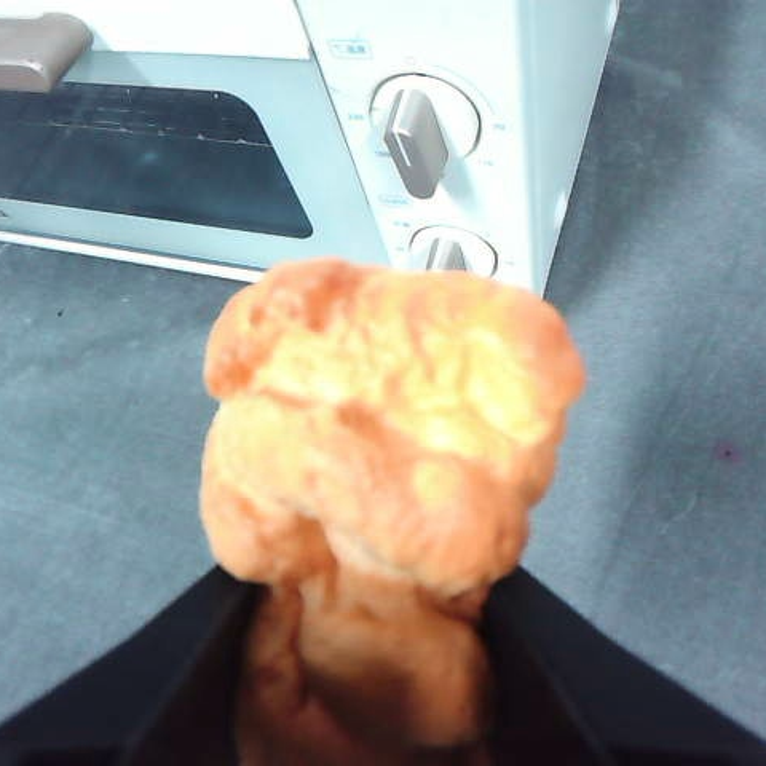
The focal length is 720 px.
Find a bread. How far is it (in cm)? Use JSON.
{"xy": [386, 431], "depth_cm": 8.6}
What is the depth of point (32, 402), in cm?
42.5
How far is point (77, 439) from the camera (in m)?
0.406
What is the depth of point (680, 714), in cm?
7.1
